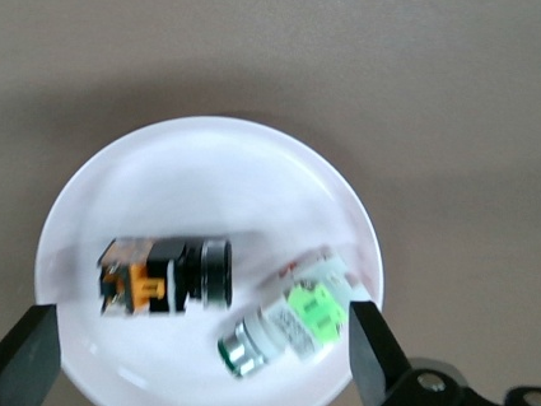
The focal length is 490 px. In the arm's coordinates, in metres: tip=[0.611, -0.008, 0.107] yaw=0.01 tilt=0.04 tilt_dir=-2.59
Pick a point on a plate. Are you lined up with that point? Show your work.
Plate: pixel (237, 180)
Where the gripper would land: (221, 213)
Offset right in the image ≈ 0.009 m
Offset up in the image ≈ 0.019 m
Image right, in the arm's axes = (cos(yaw), sin(yaw)) = (cos(0.01), sin(0.01)) = (1.000, 0.010)
Image up, in the arm's axes = (-sin(yaw), cos(yaw)) = (-0.010, 1.000)
Move = offset right × image right + offset up × image up = 0.009 × (1.000, 0.010) + 0.019 × (-0.010, 1.000) = (0.009, 0.019) m
New position = tip + move = (0.611, -0.008) + (0.009, 0.019) = (0.620, 0.011) m
Distance to move = √(0.009² + 0.019²) = 0.021 m
Lined up (within 0.02 m)? 0.021 ≥ 0.02, so no
